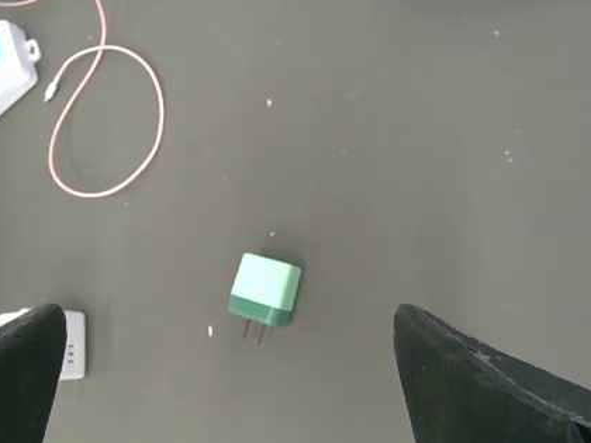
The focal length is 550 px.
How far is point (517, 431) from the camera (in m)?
0.09
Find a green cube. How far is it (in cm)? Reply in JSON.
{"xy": [265, 286], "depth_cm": 38.7}
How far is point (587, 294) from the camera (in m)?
0.32
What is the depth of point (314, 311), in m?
0.39
